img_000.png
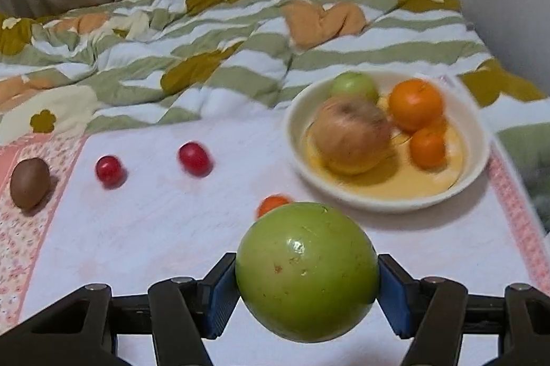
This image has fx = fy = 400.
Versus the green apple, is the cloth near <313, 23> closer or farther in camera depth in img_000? farther
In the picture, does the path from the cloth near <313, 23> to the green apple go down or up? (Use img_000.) down
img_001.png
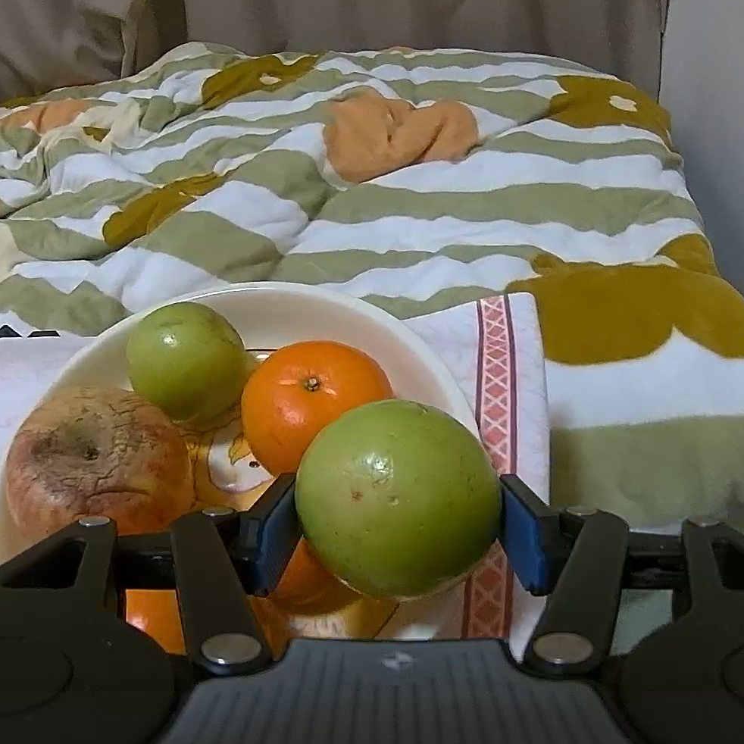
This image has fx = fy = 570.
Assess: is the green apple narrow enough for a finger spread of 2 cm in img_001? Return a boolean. false
